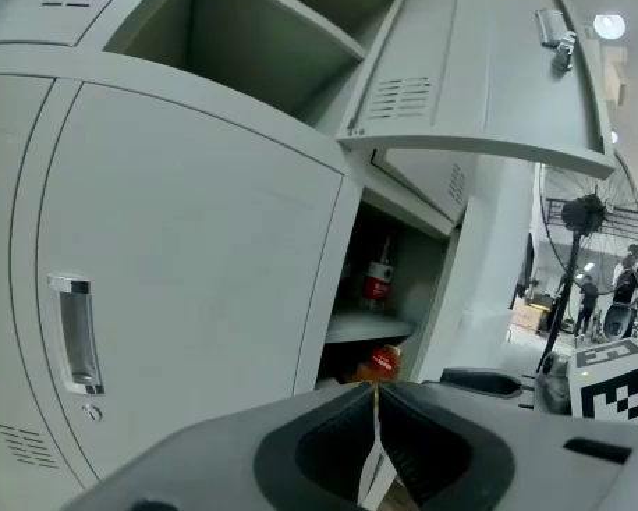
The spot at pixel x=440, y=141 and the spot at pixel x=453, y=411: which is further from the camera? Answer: the spot at pixel x=440, y=141
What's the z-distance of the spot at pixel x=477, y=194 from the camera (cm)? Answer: 38.5 cm
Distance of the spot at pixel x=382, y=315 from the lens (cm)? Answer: 47.6 cm
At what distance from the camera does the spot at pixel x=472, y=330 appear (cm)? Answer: 34.9 cm
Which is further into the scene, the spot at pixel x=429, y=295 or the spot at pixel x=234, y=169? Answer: the spot at pixel x=429, y=295
